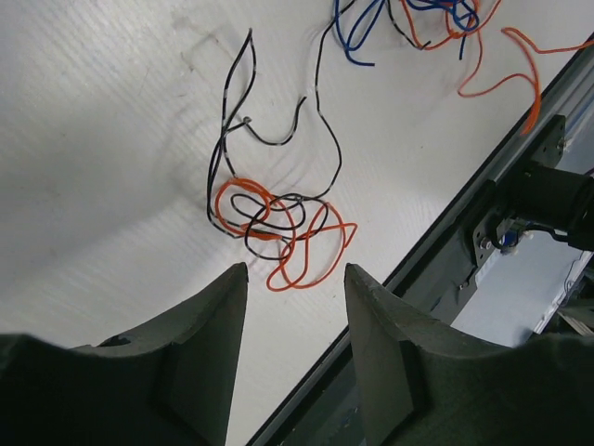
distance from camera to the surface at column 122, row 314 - 179 mm
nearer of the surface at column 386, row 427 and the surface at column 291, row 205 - The surface at column 386, row 427
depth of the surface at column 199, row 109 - 167 mm
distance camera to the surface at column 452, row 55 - 269 mm
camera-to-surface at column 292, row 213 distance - 226 mm
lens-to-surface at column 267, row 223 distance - 215 mm
